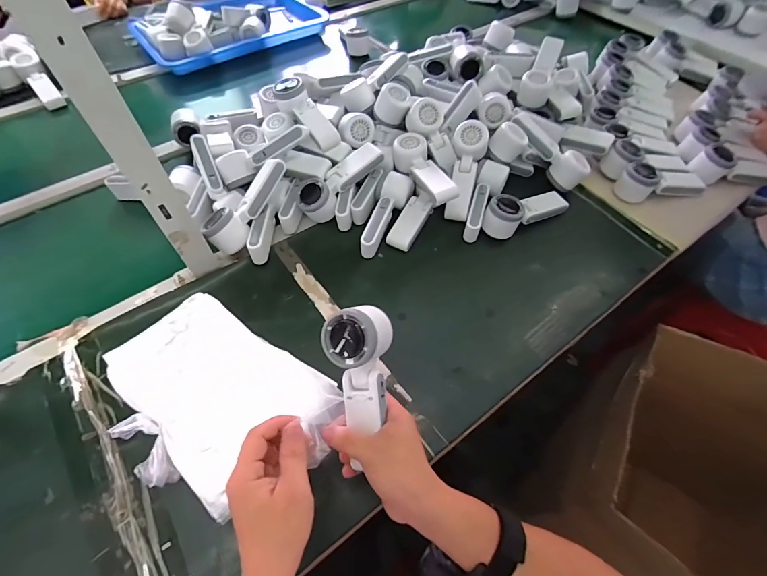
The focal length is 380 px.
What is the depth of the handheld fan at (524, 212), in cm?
66.2
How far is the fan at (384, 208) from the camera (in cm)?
63.7
